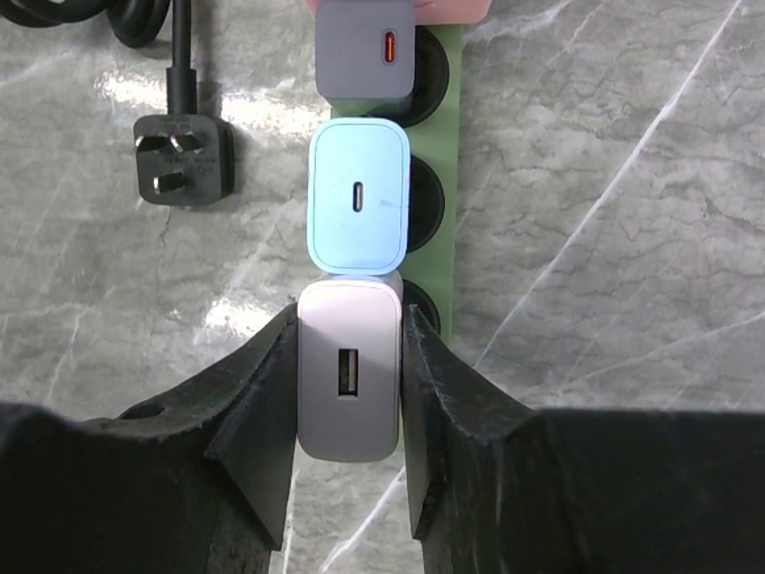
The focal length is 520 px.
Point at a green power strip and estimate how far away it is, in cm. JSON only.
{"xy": [447, 212], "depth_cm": 18.5}
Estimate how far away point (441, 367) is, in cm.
9.7
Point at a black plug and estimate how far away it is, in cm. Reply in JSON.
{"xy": [184, 162], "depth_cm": 19.8}
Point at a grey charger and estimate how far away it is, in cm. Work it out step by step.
Location: (364, 58)
Edges: (315, 52), (414, 52)
Apparent size = 414 − 315 = 99 px
Physical size ≈ 2.8 cm
Depth = focal length × physical size / apparent size = 520 × 2.8 / 99 = 14.7 cm
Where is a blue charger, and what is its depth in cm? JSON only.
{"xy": [360, 196], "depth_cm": 14.1}
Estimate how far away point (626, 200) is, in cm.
20.6
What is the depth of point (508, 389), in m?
0.218
